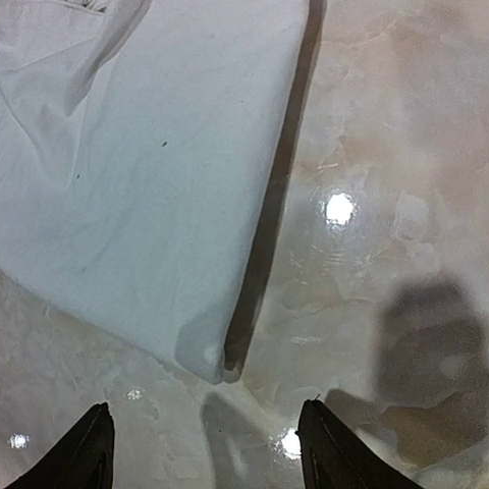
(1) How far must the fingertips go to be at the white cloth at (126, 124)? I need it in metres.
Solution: The gap is 0.124 m.
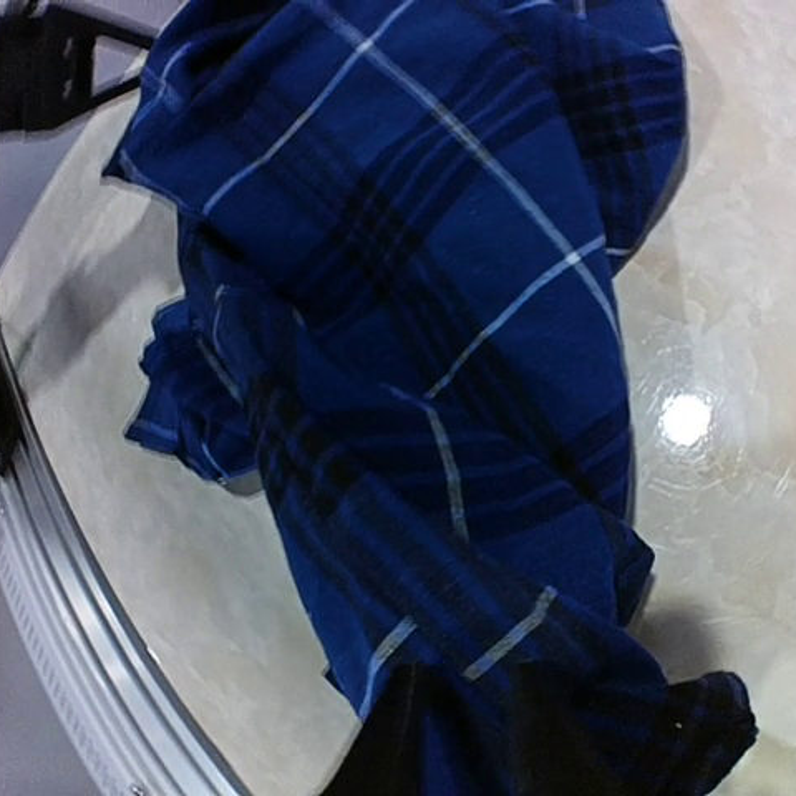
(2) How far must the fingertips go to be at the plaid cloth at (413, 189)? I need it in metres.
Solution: The gap is 0.162 m.
